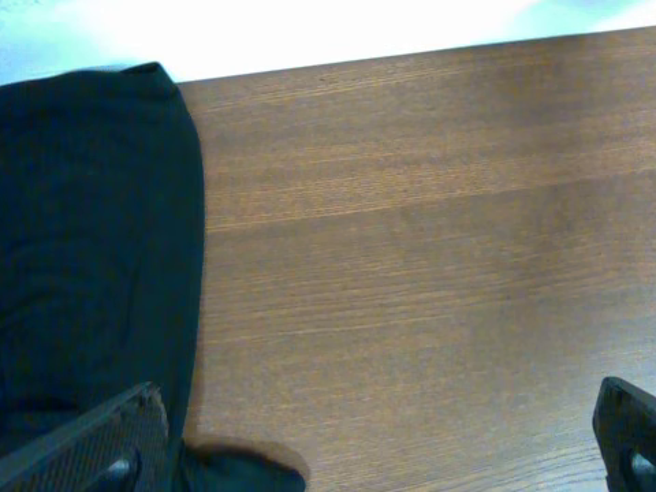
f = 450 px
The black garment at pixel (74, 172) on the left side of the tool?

yes

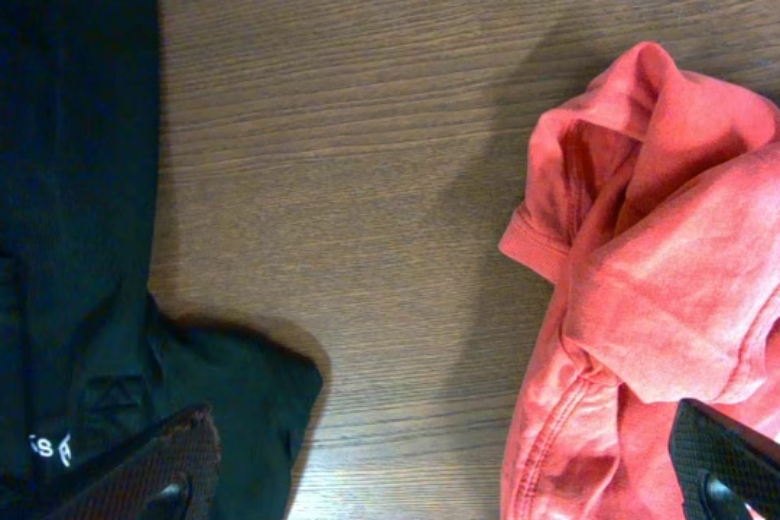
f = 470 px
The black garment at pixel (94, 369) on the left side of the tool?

yes

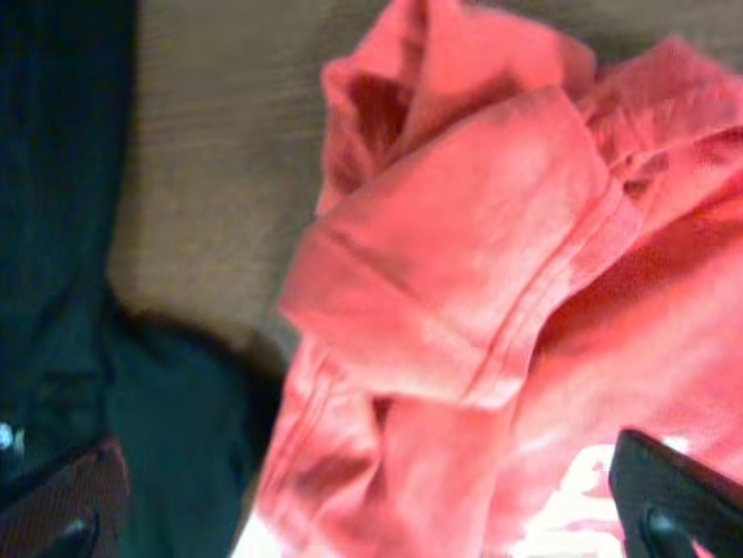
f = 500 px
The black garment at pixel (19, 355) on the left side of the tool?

yes

